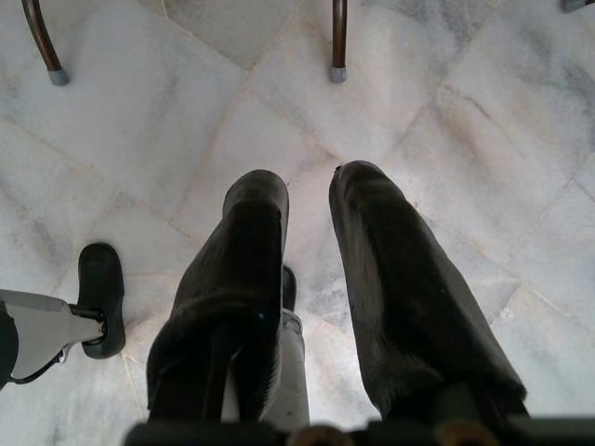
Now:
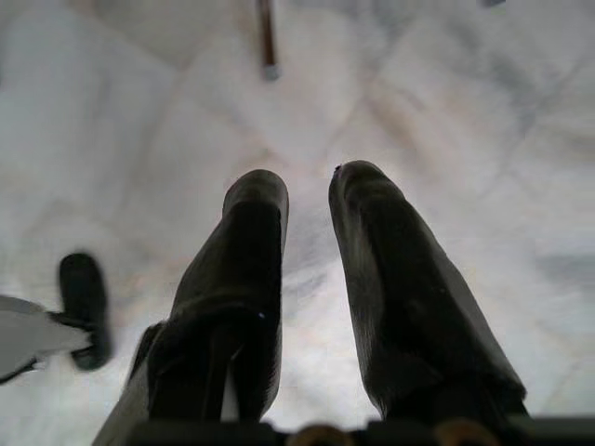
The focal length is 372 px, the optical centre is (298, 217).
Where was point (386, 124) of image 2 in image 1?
[450, 130]
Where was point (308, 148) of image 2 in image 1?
[370, 152]
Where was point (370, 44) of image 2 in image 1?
[438, 48]
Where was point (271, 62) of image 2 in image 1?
[341, 64]
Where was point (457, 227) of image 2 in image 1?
[520, 239]
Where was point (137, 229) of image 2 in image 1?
[196, 226]
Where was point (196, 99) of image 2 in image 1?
[260, 99]
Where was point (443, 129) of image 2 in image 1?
[510, 138]
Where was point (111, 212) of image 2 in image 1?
[172, 207]
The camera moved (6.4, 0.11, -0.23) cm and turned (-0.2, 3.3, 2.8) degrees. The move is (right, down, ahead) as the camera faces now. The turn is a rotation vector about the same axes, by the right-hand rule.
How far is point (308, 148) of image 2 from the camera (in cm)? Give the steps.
In image 1: (370, 152)
Lens distortion: small
Without the rotation = (370, 152) rotated by (0.2, -3.3, -2.8) degrees = (345, 148)
Parallax in x = 345 − 308 = 37 px
Pixels from centre = 345 − 298 = 47 px
Depth = (focal length × move right − pixels from centre × move ahead) / parallax = (372 × 6.4 − 47 × (-0.23)) / 37 = (2380.8 − (-10.81)) / 37 = 2391.61 / 37 = 64.6 cm
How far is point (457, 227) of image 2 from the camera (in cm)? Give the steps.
In image 1: (520, 239)
Lens distortion: small
Without the rotation = (520, 239) rotated by (0.2, -3.3, -2.8) degrees = (493, 227)
Parallax in x = 493 − 457 = 36 px
Pixels from centre = 493 − 298 = 195 px
Depth = (focal length × move right − pixels from centre × move ahead) / parallax = (372 × 6.4 − 195 × (-0.23)) / 36 = (2380.8 − (-44.85)) / 36 = 2425.65 / 36 = 67.4 cm
